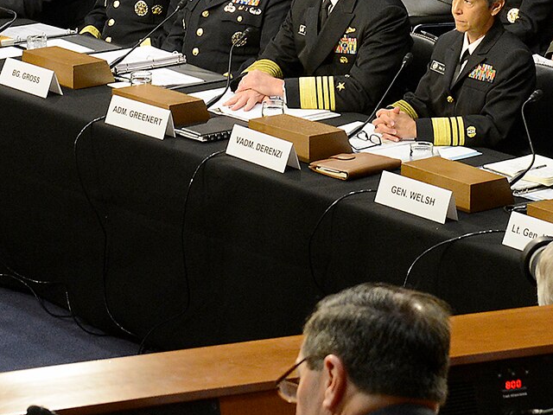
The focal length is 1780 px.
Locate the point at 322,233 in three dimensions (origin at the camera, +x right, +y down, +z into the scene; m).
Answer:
(0.11, 0.06, 4.15)

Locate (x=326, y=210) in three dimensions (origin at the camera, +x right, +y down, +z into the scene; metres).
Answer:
(0.12, 0.01, 4.13)

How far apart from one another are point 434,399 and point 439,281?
1.86 m

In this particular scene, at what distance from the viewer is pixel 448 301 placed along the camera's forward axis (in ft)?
12.7

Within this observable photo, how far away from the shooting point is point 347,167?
4.25 m

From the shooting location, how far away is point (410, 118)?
4690mm

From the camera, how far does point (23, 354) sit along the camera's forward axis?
4.81 m

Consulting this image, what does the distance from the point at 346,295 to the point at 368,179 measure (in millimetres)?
2162

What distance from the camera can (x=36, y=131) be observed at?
4922mm

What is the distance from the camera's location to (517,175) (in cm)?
428

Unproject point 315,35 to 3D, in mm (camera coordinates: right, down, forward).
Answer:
(120, -526, 5395)

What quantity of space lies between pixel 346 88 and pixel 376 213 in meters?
1.20

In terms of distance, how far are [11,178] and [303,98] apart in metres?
0.86

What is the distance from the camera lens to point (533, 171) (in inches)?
169

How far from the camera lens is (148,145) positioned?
460 centimetres

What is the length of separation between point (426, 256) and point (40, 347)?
55.2 inches

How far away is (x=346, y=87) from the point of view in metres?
5.17

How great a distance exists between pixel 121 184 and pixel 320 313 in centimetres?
266
